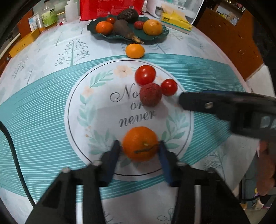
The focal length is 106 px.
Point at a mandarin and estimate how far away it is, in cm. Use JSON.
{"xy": [140, 143], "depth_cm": 9.9}
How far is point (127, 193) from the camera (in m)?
0.106
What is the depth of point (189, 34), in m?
0.324
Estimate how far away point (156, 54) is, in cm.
20.4
